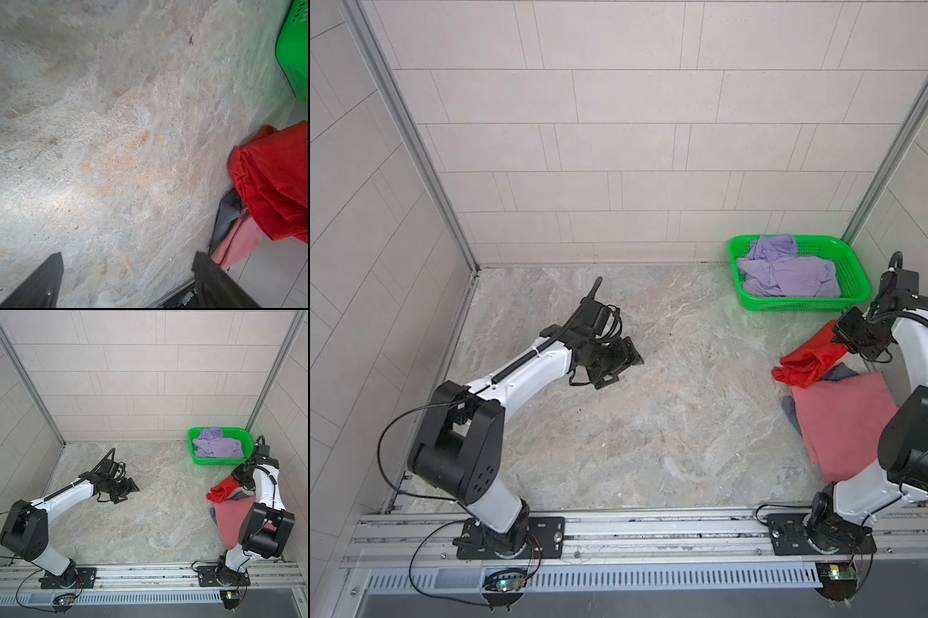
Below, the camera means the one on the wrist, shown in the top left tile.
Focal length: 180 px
What's the distance from the claw tips to the red shirt @ x=288, y=184? No need to be exact. Tell me briefly. Around 37 centimetres to the red shirt @ x=288, y=184.
